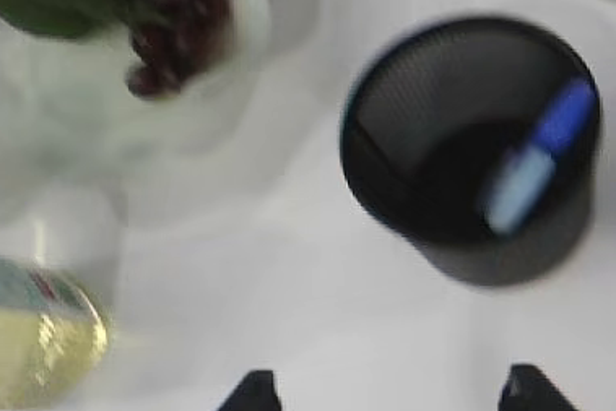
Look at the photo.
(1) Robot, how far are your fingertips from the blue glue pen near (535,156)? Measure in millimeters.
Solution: Around 144 millimeters
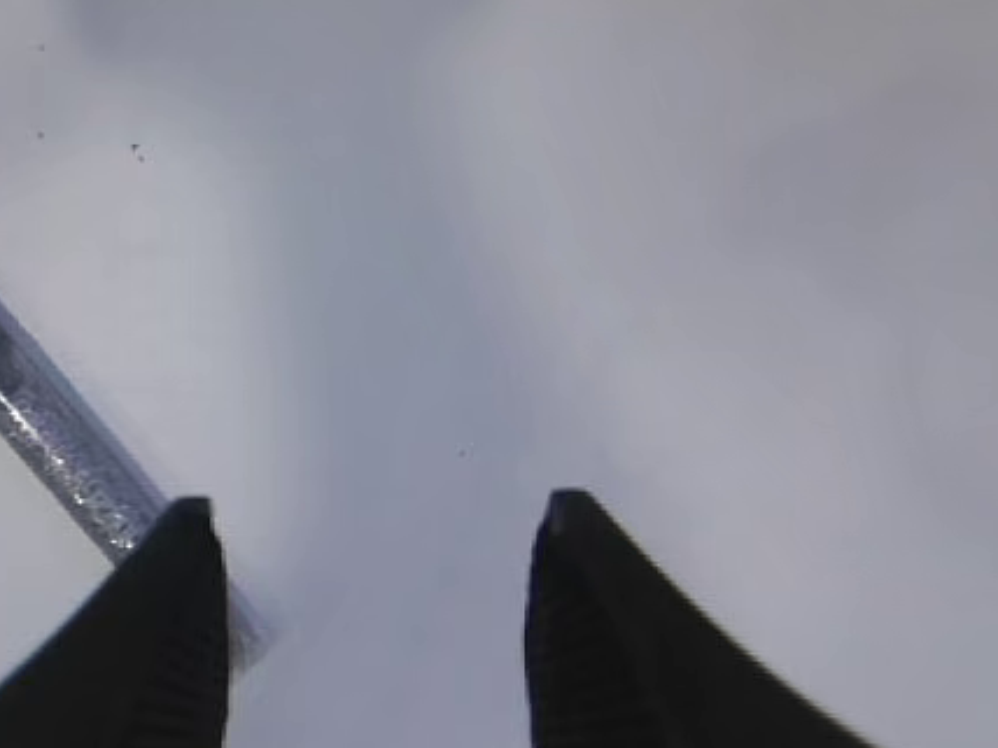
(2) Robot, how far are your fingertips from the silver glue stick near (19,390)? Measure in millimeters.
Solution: Around 142 millimeters
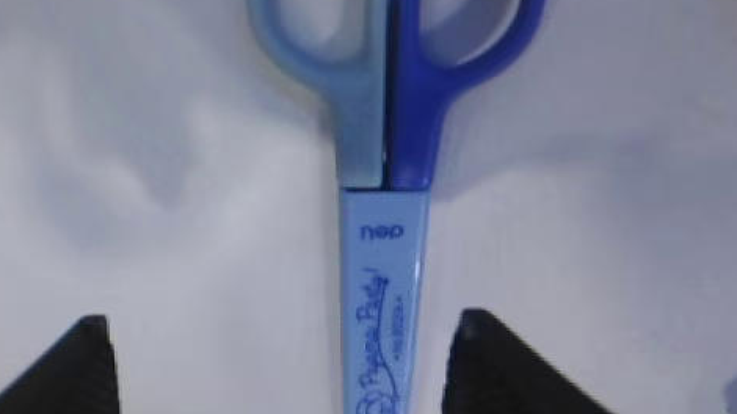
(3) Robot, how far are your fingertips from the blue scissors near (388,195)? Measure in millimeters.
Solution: Around 43 millimeters
